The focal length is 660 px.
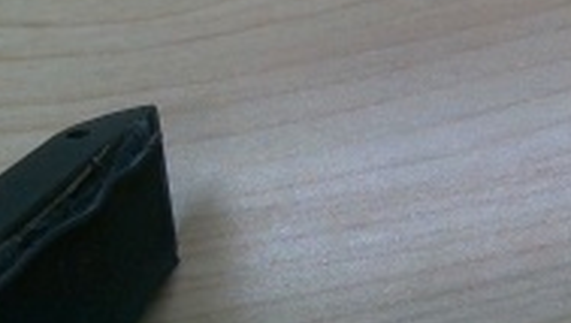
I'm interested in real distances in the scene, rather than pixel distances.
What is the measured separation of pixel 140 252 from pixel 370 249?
0.033 m

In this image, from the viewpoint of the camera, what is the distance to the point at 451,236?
0.318 ft

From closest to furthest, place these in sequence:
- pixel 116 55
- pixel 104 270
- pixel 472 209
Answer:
pixel 104 270 < pixel 472 209 < pixel 116 55

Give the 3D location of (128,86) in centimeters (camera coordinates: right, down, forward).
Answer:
(-2.5, -1.3, 11.7)

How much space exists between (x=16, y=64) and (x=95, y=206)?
5.8 cm

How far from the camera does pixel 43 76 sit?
121mm

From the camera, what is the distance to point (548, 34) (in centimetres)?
10.5

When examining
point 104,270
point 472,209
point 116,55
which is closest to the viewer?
point 104,270

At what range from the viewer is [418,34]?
110 mm

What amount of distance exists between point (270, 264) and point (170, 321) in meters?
0.016

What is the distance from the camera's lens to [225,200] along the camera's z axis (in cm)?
10.7

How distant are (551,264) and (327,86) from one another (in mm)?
46

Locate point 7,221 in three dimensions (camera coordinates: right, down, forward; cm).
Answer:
(-2.5, 0.5, 6.7)

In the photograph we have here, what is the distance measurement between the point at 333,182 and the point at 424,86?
0.072 feet

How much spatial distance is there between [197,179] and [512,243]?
1.97 inches

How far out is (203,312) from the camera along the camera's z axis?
0.101 m

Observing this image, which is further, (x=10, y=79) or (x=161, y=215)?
(x=10, y=79)

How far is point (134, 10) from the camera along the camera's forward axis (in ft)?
0.401

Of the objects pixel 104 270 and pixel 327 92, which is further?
pixel 327 92

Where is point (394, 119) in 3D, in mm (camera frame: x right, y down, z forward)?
(18, -7, 105)

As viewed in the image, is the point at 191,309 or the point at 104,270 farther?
the point at 191,309

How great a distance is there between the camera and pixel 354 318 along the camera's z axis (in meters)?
0.096

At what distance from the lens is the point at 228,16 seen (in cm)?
11.8
